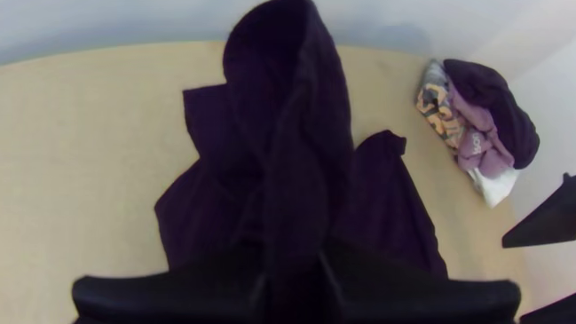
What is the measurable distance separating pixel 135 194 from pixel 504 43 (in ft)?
4.055

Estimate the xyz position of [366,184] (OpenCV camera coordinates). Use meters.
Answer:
(0.104, 0.030, 0.401)

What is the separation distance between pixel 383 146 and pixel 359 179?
69mm

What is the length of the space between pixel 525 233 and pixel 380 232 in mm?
220

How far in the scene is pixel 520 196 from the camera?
5.295 ft

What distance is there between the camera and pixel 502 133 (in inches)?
18.67

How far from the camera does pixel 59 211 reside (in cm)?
26.1

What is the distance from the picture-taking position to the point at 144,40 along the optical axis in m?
0.394

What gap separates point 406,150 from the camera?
50.1 centimetres

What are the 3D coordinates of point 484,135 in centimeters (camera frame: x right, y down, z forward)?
(37.9, -5.0, 50.5)

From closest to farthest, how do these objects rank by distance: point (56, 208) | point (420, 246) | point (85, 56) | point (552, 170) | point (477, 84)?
point (56, 208), point (85, 56), point (420, 246), point (477, 84), point (552, 170)

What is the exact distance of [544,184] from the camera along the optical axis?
1.436m

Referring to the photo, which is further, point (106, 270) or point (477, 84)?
point (477, 84)

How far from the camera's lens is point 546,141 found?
4.584ft

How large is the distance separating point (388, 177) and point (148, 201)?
31.7 cm

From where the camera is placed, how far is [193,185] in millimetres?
324

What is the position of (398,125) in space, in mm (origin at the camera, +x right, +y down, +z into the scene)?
(196, -64, 514)

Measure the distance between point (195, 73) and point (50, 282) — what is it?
317mm

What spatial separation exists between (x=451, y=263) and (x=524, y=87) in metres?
1.676

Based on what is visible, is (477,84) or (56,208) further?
(477,84)

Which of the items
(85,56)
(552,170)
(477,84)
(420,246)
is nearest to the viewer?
(85,56)

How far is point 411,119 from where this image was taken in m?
0.537

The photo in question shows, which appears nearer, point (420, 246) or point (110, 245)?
point (110, 245)
